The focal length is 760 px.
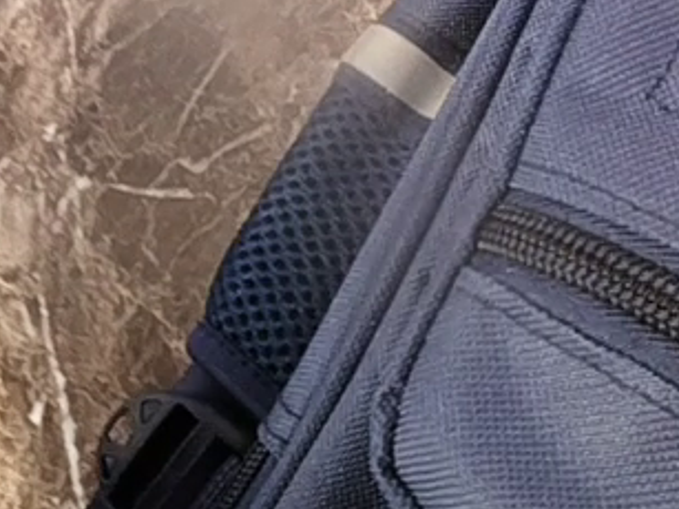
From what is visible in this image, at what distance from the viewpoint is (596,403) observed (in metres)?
0.085

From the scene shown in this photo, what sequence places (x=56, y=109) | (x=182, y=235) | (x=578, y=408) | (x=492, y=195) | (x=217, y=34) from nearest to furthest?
(x=578, y=408) → (x=492, y=195) → (x=182, y=235) → (x=217, y=34) → (x=56, y=109)

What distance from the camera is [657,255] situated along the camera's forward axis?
0.291 ft

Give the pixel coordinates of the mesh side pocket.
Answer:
[308, 217]

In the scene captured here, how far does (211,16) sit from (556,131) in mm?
203

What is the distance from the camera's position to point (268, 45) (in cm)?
25.4

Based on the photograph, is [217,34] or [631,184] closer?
[631,184]

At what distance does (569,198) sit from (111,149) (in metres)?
0.216

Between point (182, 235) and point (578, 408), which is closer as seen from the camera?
point (578, 408)

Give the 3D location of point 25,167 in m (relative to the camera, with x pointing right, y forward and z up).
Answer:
(-0.135, 0.306, 0.039)

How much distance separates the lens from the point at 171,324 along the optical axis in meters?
0.230

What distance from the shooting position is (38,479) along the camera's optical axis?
236 mm

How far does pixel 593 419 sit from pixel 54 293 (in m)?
0.226

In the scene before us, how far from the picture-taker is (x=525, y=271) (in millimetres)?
99

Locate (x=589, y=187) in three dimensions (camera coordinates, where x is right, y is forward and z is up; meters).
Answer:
(0.034, 0.099, 0.009)

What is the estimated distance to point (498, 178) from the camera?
0.352 ft

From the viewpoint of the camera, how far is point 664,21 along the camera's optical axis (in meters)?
0.100

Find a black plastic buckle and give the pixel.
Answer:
[178, 461]
